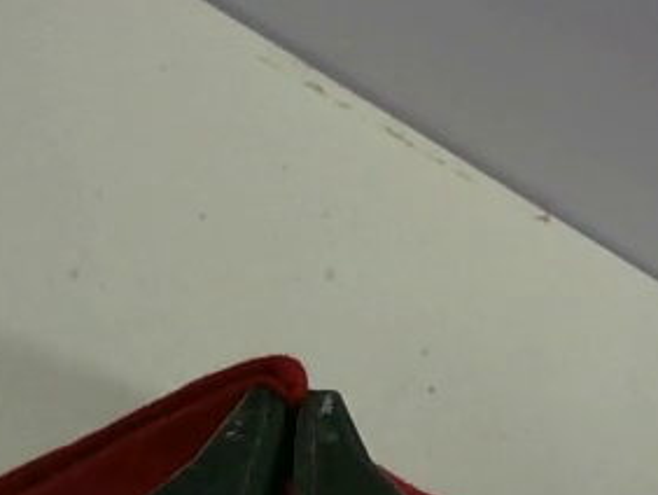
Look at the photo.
quick check: the spot at pixel (80, 101) or the spot at pixel (306, 22) closer to cam? -> The spot at pixel (80, 101)
Please report the distance between the lens and the spot at pixel (523, 395). Use millimeters. -> About 682 millimeters
Using depth, how far is the spot at pixel (493, 316) from the spot at pixel (250, 3) (millimeters)? -> About 292 millimeters
